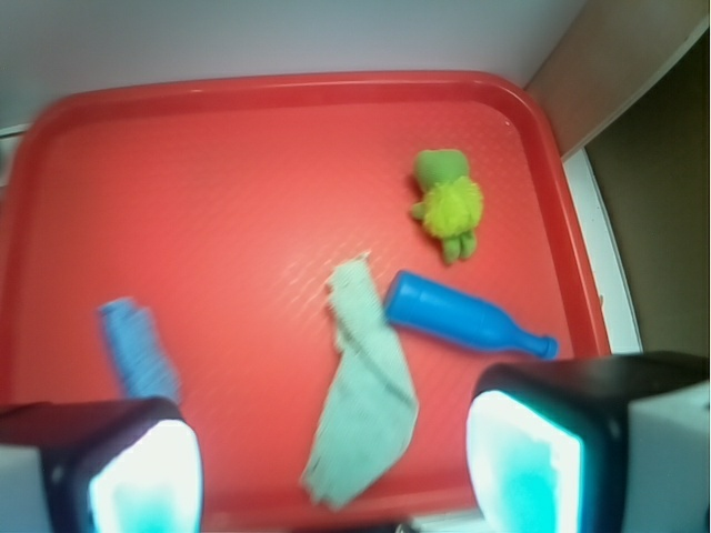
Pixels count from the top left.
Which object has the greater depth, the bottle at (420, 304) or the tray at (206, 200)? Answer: The tray
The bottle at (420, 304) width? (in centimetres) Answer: About 3.0 cm
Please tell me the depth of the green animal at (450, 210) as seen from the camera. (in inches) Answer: About 9.2 in
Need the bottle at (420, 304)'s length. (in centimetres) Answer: About 11.2 cm
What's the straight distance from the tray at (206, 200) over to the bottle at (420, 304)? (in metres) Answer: About 0.161 m
